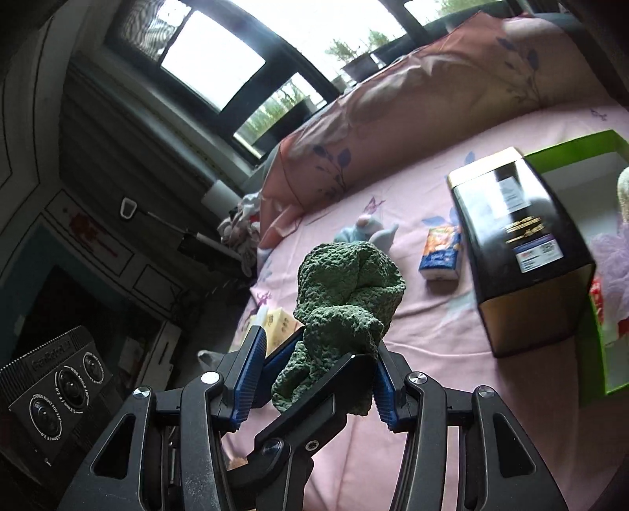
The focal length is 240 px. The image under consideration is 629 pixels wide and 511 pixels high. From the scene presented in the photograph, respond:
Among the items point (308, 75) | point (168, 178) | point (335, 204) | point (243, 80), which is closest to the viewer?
point (335, 204)

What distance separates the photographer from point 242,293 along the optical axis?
1635mm

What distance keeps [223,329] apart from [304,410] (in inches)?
68.51

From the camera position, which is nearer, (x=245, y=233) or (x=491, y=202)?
(x=491, y=202)

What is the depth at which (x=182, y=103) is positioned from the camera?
1.081 metres

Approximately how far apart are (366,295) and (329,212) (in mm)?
517

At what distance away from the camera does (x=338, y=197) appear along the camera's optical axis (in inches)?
24.83

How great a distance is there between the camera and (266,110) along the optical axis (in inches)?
46.61

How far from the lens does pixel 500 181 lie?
0.144m

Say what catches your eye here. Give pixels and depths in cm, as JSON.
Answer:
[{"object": "green knitted cloth", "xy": [346, 310], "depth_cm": 10.7}]

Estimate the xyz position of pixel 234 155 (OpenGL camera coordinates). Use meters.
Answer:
(-0.484, 0.705, -1.332)

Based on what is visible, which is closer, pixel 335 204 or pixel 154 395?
pixel 154 395

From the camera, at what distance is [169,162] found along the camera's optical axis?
117.6 centimetres

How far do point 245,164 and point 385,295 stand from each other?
1503 mm

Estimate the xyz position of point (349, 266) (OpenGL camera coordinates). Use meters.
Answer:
(0.019, 0.001, -0.121)

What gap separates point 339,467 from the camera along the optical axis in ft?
0.675

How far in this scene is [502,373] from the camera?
161 millimetres

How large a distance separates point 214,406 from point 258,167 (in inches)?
58.55
